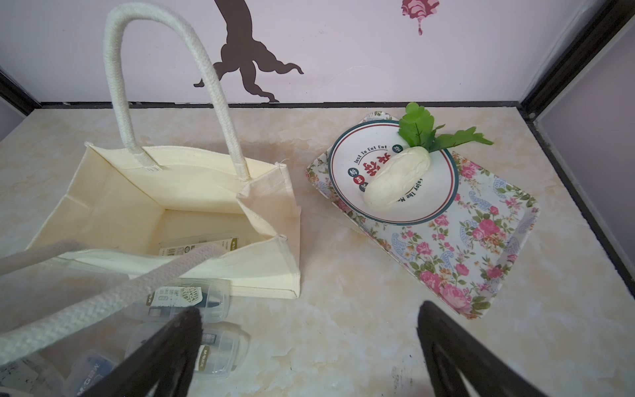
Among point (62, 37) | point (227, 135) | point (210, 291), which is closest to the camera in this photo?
point (227, 135)

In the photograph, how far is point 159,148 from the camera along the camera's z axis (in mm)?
245

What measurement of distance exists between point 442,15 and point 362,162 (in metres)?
0.280

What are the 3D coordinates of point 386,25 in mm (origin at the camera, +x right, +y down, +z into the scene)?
(141, -282, 407)

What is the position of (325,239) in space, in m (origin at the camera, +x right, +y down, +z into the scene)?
(0.024, 0.067, 0.333)

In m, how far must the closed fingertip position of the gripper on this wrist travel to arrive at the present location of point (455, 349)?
0.052

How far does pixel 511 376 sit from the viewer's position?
5.8cm

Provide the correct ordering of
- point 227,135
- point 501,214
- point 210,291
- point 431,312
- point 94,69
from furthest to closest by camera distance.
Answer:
point 94,69 > point 501,214 > point 210,291 > point 227,135 > point 431,312

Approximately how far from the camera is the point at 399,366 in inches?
9.94

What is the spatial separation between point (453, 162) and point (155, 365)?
0.411 meters

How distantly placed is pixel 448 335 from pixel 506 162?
43.5 centimetres

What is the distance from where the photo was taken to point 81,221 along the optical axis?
0.716 feet

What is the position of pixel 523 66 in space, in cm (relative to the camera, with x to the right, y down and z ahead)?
(42.6, -23.1, 44.0)

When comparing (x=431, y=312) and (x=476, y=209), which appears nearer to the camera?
(x=431, y=312)

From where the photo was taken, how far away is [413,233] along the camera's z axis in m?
0.326

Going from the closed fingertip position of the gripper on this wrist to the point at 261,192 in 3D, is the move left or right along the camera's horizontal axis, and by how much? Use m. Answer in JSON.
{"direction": "left", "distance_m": 0.049}

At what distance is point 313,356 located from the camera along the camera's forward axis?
0.261 metres

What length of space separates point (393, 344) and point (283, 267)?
0.158m

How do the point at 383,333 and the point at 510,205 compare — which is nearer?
the point at 383,333

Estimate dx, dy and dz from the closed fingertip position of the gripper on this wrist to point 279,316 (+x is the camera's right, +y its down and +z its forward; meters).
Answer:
(-0.039, 0.099, 0.189)

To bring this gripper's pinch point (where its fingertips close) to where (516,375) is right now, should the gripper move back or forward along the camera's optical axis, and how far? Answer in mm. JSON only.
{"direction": "back", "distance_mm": 37}

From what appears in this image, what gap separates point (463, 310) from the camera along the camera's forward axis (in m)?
0.274

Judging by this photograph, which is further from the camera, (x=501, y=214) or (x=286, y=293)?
(x=501, y=214)

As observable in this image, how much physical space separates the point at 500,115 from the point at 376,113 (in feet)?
0.815

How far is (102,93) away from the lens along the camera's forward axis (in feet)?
1.772

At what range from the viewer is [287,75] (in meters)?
0.483
